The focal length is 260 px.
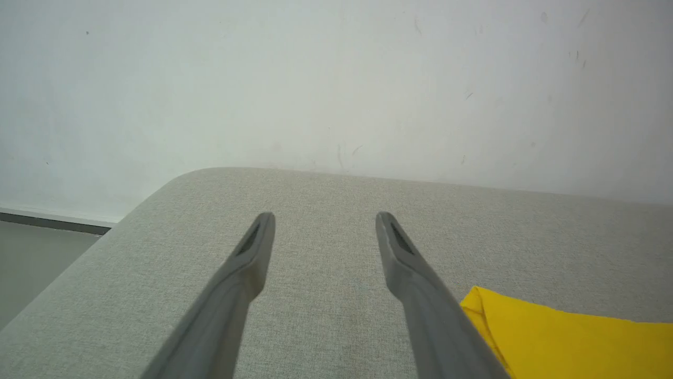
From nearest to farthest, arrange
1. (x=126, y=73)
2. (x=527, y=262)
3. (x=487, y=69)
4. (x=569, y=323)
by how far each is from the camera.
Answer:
(x=569, y=323) < (x=527, y=262) < (x=487, y=69) < (x=126, y=73)

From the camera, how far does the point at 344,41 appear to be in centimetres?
46.2

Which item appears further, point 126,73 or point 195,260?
point 126,73

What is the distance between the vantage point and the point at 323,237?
29.0 centimetres

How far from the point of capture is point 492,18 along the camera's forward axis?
0.414m

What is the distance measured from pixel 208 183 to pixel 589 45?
0.669m

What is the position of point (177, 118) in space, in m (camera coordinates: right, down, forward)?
(-0.352, -0.144, 0.570)

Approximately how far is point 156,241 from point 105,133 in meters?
0.512

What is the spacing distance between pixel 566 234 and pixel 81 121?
3.128ft

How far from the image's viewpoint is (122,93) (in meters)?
0.549

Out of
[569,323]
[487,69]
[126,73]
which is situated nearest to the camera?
[569,323]

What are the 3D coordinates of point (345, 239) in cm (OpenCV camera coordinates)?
(1.2, 6.3, 28.6)

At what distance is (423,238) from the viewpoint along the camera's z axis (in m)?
0.286

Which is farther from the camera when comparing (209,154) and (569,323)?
(209,154)

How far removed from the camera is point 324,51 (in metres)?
0.474

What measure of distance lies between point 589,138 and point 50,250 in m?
1.358

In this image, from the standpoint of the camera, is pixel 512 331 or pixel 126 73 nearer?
pixel 512 331

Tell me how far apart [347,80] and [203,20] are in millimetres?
291

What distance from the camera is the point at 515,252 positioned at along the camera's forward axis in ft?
0.873

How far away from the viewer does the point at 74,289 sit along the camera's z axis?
22.6 cm

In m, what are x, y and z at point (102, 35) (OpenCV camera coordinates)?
(-0.463, -0.296, 0.487)

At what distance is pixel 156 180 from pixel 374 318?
681 mm

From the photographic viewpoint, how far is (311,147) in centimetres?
56.6
